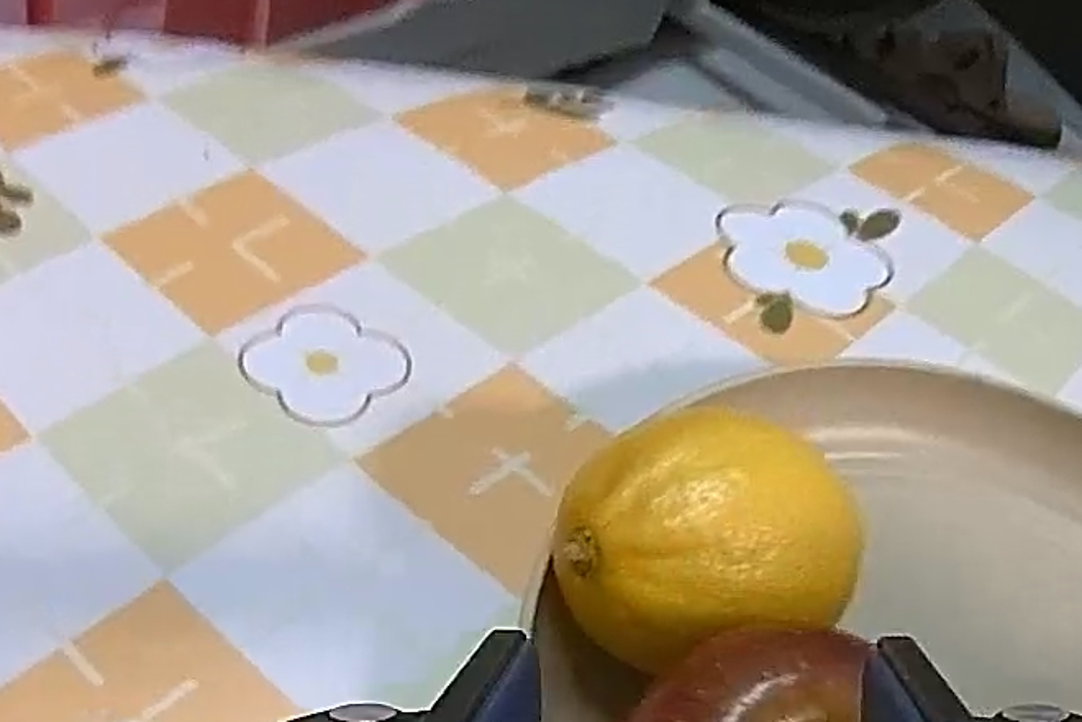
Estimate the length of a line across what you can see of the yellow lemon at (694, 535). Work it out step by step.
Actual size ≈ 6.0 cm
Edges: (552, 574), (850, 493)
Apparent size = √((850 − 552)² + (574 − 493)²) = 309 px
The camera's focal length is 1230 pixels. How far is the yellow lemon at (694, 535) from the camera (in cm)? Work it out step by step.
Distance = focal length × actual size / apparent size = 1230 × 6.0 / 309 = 23.9 cm
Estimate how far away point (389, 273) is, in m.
0.335
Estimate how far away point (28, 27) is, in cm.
71.7
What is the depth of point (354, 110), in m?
0.391
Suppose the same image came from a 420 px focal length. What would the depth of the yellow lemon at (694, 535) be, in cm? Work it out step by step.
Distance = focal length × actual size / apparent size = 420 × 6.0 / 309 = 8.2 cm
